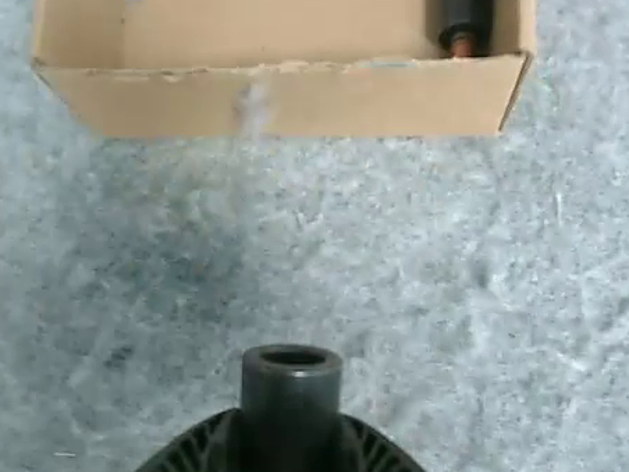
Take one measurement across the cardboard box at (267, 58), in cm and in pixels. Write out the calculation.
True size ~ 14.8 cm
Edge pixels: (34, 58), (530, 58)
Apparent size = 530 - 34 = 496 px
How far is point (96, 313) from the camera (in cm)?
23.0
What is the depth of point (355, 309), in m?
0.22
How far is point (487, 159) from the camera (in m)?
0.23
